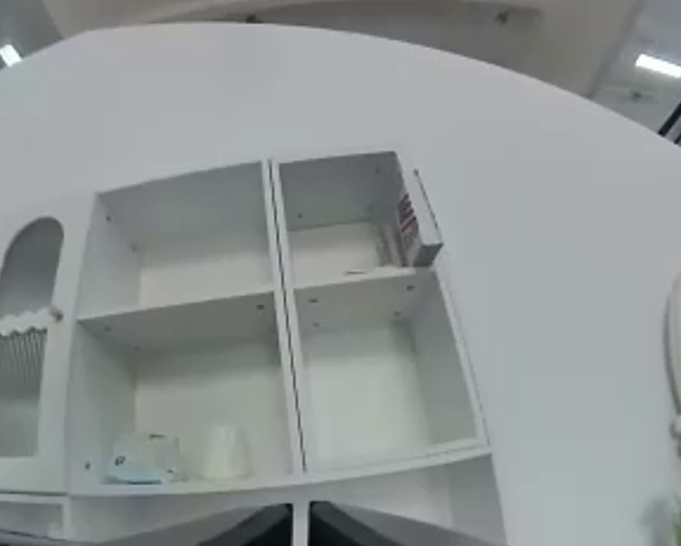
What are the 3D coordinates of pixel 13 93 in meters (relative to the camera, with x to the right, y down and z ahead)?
(-1.691, -1.041, 1.400)

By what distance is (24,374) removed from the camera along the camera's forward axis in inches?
20.06

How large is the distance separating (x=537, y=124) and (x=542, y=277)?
2.205 ft

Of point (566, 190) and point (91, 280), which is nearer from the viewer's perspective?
point (91, 280)

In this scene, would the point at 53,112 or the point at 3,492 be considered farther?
the point at 53,112

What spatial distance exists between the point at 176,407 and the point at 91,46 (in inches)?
79.69

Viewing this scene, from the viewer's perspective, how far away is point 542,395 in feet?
2.489

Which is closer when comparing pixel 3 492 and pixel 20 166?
pixel 3 492

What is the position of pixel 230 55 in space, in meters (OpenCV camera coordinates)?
(-0.439, -0.928, 1.382)

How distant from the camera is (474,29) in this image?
3594 mm

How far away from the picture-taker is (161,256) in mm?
903

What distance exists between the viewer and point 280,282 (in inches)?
24.40

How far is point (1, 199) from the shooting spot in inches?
40.12

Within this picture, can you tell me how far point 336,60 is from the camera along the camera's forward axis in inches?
53.40

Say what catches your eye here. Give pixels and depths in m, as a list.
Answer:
- book (410, 223): 0.649 m

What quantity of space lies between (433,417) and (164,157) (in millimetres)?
1094

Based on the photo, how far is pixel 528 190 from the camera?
105.9 cm

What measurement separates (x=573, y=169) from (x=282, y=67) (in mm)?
1111
